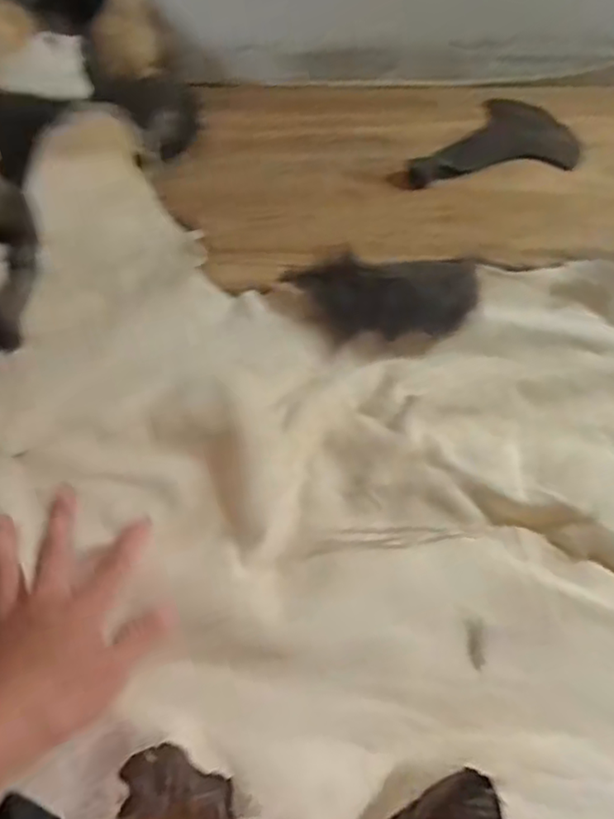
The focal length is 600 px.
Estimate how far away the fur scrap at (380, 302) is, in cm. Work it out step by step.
Endpoints: (281, 281), (479, 287)
Physical size: about 15.2 cm
Size in pixels = sqrt((479 - 281)^2 + (287 - 281)^2) = 198 px
Depth = focal length * physical size / size in pixels = 600 * 15.2 / 198 = 46.1 cm
